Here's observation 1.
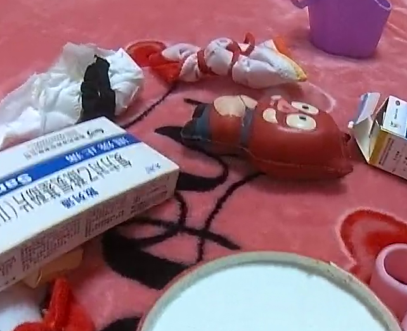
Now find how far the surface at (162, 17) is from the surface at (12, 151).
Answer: Approximately 21.5 centimetres
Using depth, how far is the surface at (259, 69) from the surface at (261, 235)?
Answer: Approximately 10.1 centimetres
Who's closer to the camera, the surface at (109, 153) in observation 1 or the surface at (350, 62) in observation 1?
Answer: The surface at (109, 153) in observation 1
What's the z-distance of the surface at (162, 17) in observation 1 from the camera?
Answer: Approximately 32.9 centimetres
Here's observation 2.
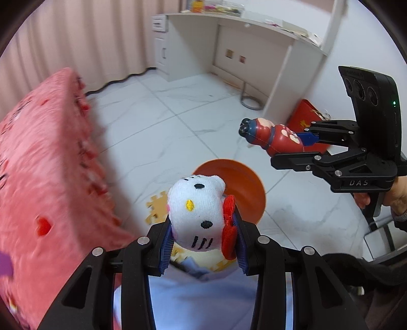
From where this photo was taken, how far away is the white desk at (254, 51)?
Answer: Approximately 99.1 centimetres
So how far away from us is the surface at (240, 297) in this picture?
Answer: Approximately 21.9 centimetres
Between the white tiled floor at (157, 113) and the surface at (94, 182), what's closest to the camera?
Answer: The surface at (94, 182)
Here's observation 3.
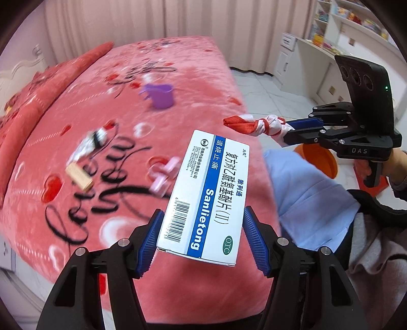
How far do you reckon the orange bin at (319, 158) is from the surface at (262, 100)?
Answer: Approximately 95.1 centimetres
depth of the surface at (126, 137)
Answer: Approximately 32.5 centimetres
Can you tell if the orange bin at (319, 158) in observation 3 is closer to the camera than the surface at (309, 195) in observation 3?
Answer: Nope
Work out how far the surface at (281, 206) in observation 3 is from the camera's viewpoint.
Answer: Approximately 28.8 centimetres
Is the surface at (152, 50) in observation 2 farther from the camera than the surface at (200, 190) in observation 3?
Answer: Yep
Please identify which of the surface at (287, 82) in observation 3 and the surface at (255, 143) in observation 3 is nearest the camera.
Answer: The surface at (255, 143) in observation 3
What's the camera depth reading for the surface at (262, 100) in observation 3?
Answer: Approximately 135.4 centimetres
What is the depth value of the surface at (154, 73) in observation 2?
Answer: Approximately 141.6 centimetres
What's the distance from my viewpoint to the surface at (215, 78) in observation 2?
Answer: Approximately 140.5 centimetres
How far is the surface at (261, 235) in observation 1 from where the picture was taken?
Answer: Approximately 16.7 centimetres
